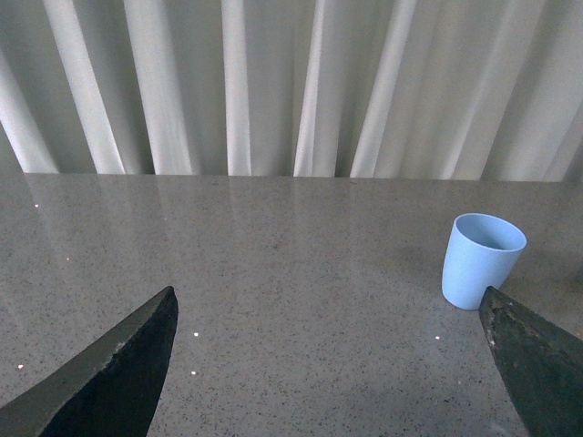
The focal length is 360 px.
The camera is 31.9 centimetres above the table.
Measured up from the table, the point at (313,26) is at 28.1 centimetres.
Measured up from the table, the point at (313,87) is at 18.5 centimetres.
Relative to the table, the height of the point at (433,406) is 0.0 centimetres.
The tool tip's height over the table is 24.7 centimetres.
